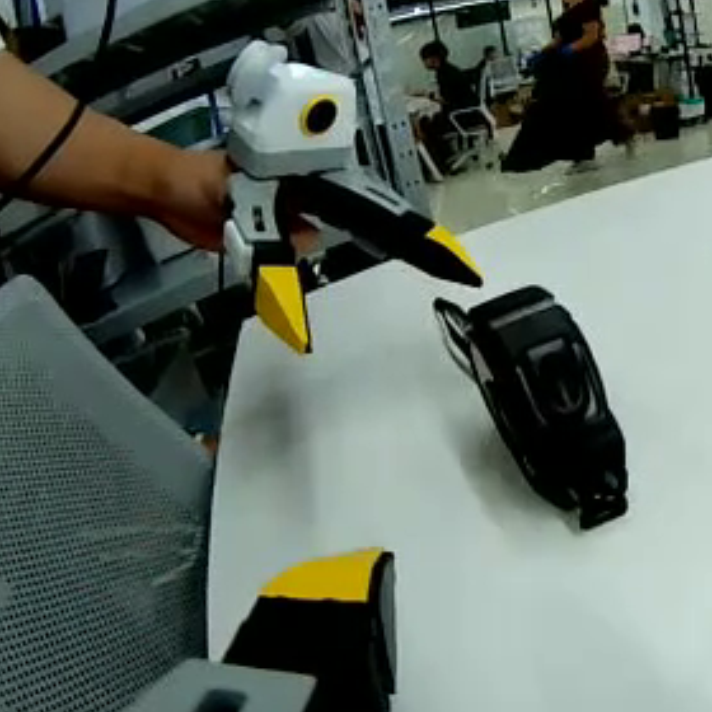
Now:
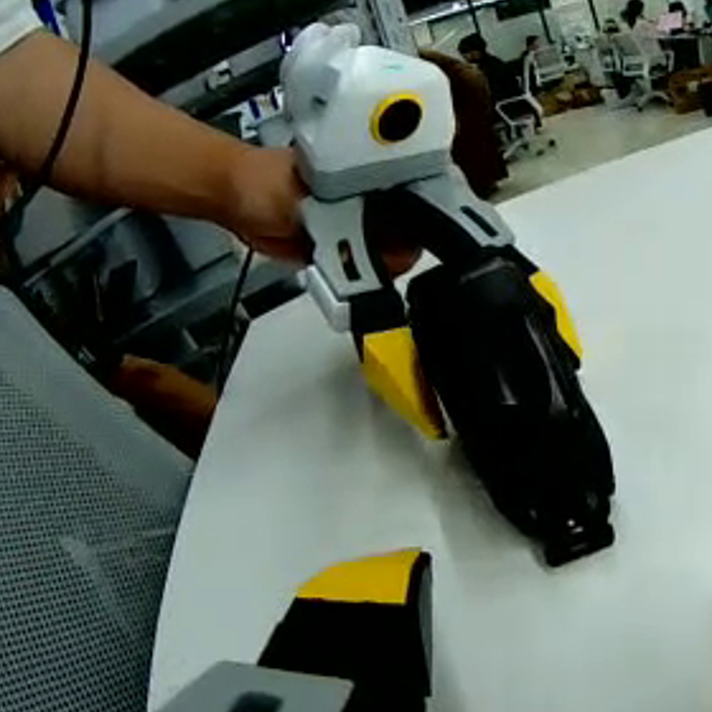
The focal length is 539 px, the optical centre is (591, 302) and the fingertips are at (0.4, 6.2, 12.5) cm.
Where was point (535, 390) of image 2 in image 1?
[578, 399]
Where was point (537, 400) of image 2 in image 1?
[578, 407]
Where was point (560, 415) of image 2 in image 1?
[591, 419]
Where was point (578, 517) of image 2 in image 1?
[603, 492]
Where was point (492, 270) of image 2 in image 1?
[542, 309]
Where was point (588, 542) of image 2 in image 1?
[610, 510]
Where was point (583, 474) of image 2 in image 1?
[604, 461]
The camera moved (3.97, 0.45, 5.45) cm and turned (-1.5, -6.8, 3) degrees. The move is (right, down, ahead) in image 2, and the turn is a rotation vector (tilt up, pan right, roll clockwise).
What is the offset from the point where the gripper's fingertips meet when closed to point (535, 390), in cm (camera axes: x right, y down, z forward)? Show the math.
Same point in image 1: (578, 399)
Lens distortion: small
With the camera's turn undone = (578, 399) rotated by (1.5, 6.8, -3) degrees = (647, 384)
Disparity in x = 647 - 535 = 112 px
Pixels from centre = 647 - 591 = 56 px
Depth = (focal length × move right - pixels from centre × move ahead) / disparity = (539 × 3.97 - 56 × 5.45) / 112 = (2139.83 - 305.2) / 112 = 1834.63 / 112 = 16.4 cm
Right of the camera = (x - centre x) × depth / focal length = (535 - 591) × 16.4 / 539 = -1.7 cm
Down from the camera = (y - centre y) × depth / focal length = (390 - 302) × 16.4 / 539 = 2.7 cm
Offset = (right, down, depth) - fingertips = (-1.7, 2.7, 16.4) - (0.4, 6.2, 12.5) = (-2.1, -3.5, 3.9) cm
Between the fingers? no
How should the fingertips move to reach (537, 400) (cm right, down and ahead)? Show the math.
Same point in image 1: (578, 407)
Lens distortion: small
With the camera's turn undone = (578, 407) rotated by (1.5, 6.8, -3) degrees = (647, 392)
Disparity in x = 647 - 537 = 110 px
Pixels from centre = 647 - 591 = 56 px
Depth = (focal length × move right - pixels from centre × move ahead) / disparity = (539 × 3.97 - 56 × 5.45) / 110 = (2139.83 - 305.2) / 110 = 1834.63 / 110 = 16.7 cm
Right of the camera = (x - centre x) × depth / focal length = (537 - 591) × 16.7 / 539 = -1.7 cm
Down from the camera = (y - centre y) × depth / focal length = (400 - 302) × 16.7 / 539 = 3.0 cm
Offset = (right, down, depth) - fingertips = (-1.7, 3.0, 16.7) - (0.4, 6.2, 12.5) = (-2.1, -3.2, 4.2) cm
Between the fingers? no
